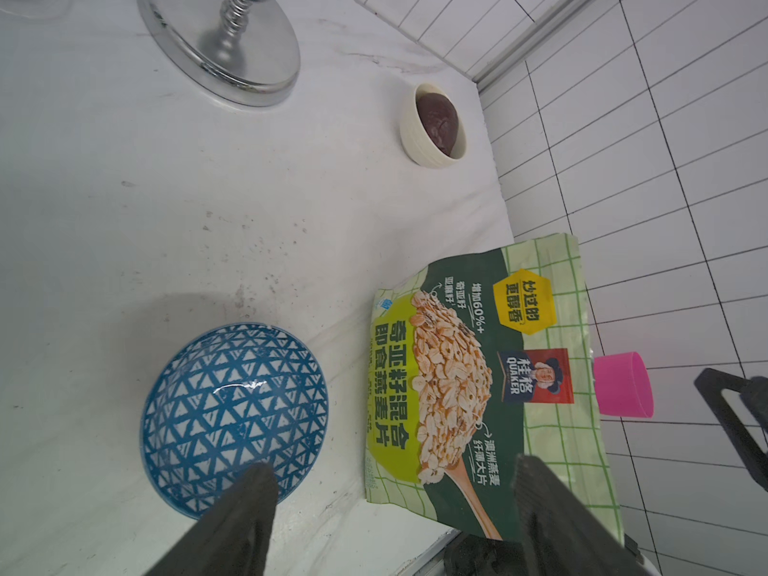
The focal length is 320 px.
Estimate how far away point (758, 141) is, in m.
0.445
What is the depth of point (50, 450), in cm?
19.3
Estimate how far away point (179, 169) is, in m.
0.275
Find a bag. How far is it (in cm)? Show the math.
Position in the image: (480, 385)
Opposite edges: (367, 421), (593, 387)
Span in pixels = √((593 - 367)² + (421 - 387)²) = 229 px
Physical span ≈ 18.6 cm
Depth = focal length · physical span / span in pixels = 320 · 18.6 / 229 = 26.0 cm
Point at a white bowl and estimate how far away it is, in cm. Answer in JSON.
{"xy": [419, 147], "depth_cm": 43.9}
